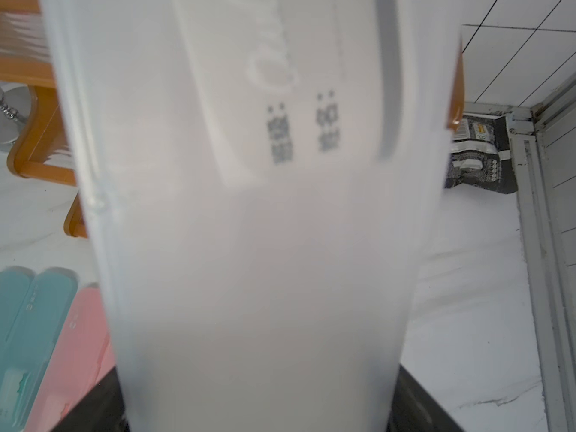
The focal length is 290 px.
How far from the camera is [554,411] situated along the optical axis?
1.370 feet

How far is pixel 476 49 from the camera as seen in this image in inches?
19.36

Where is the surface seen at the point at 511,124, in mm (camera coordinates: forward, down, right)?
(586, -163, 420)

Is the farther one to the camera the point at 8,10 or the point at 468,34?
the point at 468,34

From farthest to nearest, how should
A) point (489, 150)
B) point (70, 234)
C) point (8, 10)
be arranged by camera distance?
point (489, 150) > point (70, 234) > point (8, 10)

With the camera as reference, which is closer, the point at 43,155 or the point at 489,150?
the point at 43,155

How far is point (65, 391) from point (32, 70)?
0.403 metres

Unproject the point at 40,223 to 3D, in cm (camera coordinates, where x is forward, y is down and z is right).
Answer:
(49.4, 1.4, -46.2)

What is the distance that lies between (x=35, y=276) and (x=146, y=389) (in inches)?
21.46

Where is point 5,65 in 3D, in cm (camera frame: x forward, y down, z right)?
(24.5, -13.3, -26.9)

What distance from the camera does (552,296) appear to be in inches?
19.14

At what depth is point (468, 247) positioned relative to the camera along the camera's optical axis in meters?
0.493

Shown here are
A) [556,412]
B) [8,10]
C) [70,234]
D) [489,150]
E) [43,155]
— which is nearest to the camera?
[8,10]

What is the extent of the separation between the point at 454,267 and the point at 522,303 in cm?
9.8

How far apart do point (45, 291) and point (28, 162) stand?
20.4cm

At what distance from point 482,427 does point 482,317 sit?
131mm

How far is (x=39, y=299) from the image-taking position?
1.425ft

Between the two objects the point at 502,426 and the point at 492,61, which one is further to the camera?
the point at 492,61

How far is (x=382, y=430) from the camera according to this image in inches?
3.63

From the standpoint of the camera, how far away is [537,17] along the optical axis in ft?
1.429

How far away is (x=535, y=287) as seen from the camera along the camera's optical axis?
18.85 inches

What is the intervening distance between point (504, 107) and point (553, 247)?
0.257 meters

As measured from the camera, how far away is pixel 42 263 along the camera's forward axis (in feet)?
1.538
